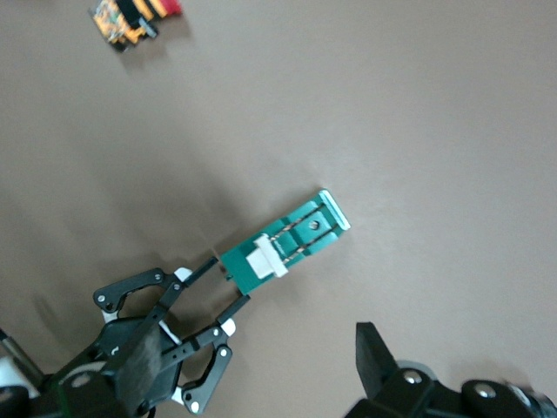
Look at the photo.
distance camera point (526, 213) about 33.9 cm
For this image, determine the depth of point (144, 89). about 33.3 cm
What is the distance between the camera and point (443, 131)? about 33.5 cm
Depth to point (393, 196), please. about 33.7 cm
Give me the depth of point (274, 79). about 33.2 cm
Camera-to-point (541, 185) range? about 33.8 cm
